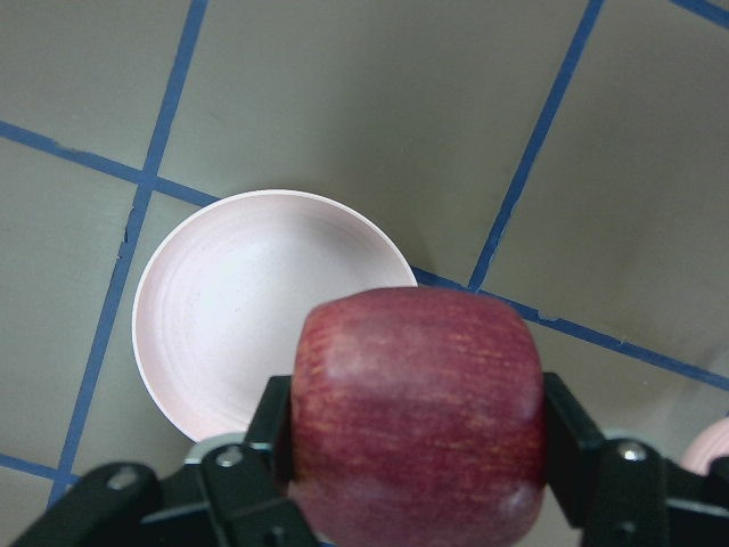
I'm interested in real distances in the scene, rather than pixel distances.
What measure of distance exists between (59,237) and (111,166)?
6.2cm

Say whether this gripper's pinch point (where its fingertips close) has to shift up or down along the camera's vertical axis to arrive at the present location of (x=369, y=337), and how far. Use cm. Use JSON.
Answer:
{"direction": "up", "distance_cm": 2.2}

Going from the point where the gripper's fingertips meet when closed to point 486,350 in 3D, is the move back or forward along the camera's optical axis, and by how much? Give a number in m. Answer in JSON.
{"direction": "back", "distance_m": 0.026}

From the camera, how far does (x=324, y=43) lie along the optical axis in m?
0.350

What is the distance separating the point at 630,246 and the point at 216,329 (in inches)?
12.15

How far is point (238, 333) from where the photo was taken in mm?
383

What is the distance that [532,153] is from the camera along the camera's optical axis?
14.76 inches

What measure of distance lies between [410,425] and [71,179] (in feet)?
1.086

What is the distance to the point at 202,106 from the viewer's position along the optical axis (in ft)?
1.159

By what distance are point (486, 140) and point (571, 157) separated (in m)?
0.062

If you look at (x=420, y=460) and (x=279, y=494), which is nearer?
(x=279, y=494)

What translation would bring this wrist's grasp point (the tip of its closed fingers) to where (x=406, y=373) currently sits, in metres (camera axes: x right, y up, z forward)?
(-0.004, 0.014, -0.032)

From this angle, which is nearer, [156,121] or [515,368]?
[515,368]

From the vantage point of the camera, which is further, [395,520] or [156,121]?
[156,121]

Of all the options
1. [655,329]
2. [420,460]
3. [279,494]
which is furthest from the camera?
[655,329]

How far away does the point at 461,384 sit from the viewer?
0.127m

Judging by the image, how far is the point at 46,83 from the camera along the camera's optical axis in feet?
1.129

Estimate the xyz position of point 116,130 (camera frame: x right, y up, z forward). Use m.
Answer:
(-0.171, 0.094, 0.353)

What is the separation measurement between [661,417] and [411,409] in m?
0.386

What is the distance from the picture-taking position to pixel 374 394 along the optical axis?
4.97 inches

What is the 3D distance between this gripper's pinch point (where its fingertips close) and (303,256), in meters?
0.228

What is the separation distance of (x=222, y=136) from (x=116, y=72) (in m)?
0.077

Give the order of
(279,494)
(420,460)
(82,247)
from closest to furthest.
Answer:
1. (279,494)
2. (420,460)
3. (82,247)

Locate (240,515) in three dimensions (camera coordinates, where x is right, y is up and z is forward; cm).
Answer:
(-2.1, -3.8, 8.4)

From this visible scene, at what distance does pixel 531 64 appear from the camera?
14.24 inches

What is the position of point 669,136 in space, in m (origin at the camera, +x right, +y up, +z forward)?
(0.210, 0.097, 0.379)

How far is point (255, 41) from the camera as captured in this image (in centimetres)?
34.7
